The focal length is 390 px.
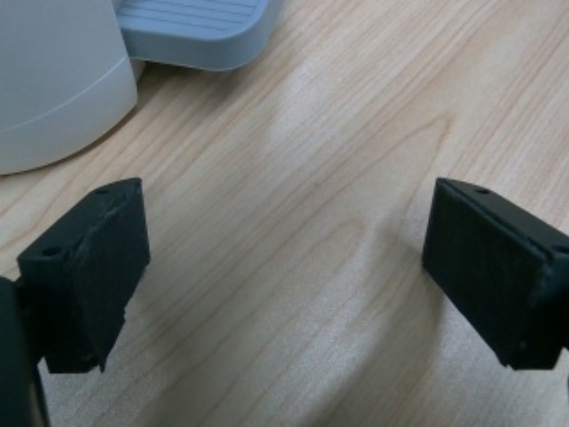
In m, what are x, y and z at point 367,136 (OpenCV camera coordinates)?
(0.026, -0.024, 0.123)

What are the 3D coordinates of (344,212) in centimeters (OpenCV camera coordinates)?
(1.7, 0.0, 11.2)

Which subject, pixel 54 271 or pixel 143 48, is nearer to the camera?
pixel 54 271

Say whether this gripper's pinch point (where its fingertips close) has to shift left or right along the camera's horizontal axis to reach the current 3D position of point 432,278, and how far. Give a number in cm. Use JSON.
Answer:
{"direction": "right", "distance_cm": 4.0}

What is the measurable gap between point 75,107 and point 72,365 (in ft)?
0.21

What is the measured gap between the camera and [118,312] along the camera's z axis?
0.252 feet

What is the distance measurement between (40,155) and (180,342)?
0.07 m

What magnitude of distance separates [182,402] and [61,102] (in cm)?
7.9

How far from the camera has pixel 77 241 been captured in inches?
2.55

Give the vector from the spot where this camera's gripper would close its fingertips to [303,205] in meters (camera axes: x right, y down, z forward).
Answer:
(0.007, 0.002, 0.004)

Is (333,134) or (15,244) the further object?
(333,134)

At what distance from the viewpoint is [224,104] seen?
0.12m

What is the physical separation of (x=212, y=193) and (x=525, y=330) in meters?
0.08

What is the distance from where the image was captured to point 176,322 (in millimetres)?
95

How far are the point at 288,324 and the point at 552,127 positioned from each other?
10.7 cm

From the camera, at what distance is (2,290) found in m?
0.06

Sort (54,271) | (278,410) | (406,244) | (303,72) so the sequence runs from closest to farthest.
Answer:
(54,271) < (278,410) < (406,244) < (303,72)

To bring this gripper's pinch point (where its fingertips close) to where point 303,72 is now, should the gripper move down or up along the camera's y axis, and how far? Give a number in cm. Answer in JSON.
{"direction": "up", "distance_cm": 4.4}

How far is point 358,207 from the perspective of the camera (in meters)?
0.11

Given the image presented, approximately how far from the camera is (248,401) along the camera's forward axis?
3.51 inches

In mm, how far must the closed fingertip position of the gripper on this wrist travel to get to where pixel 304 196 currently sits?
9

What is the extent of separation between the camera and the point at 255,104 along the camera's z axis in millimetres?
126

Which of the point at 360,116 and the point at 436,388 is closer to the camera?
the point at 436,388

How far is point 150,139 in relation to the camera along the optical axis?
117 millimetres

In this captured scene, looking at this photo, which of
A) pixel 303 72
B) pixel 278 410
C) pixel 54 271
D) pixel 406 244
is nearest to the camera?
pixel 54 271

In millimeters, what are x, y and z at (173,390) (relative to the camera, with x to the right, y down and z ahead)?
(-26, 42, 89)

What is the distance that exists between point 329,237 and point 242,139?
0.04 metres
